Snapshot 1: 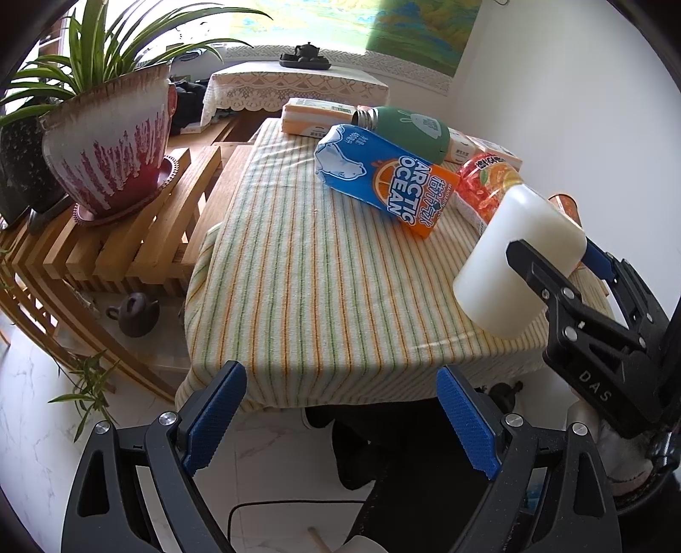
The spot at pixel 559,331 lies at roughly 3.3 in from the camera.
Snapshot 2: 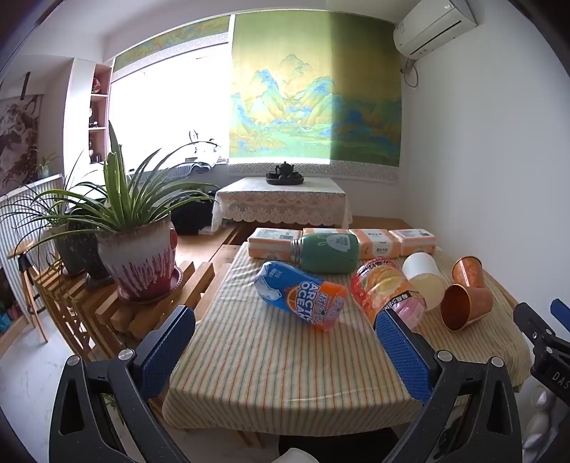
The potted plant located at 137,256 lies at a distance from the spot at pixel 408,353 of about 14.0 in.
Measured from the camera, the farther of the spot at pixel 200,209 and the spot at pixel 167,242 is the spot at pixel 200,209.
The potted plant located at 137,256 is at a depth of 11.3 in.
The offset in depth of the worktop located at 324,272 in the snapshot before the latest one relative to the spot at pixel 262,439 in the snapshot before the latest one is -20.6 in.
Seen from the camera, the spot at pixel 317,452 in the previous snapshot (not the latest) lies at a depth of 28.3 in.
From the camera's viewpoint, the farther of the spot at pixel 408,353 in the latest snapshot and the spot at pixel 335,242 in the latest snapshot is the spot at pixel 335,242 in the latest snapshot.
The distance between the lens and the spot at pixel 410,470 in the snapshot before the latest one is 11.4 in.
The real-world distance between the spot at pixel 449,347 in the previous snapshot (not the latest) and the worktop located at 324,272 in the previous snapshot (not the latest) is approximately 4.0 in.
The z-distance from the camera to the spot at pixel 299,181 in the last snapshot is 52.9 in.
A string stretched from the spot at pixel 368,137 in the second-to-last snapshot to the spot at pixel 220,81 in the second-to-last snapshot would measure 38.2 in.
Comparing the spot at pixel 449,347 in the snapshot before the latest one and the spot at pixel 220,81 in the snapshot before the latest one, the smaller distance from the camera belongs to the spot at pixel 449,347 in the snapshot before the latest one.
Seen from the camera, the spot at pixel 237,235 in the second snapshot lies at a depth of 57.5 in.
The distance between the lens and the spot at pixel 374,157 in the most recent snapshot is 64.7 in.
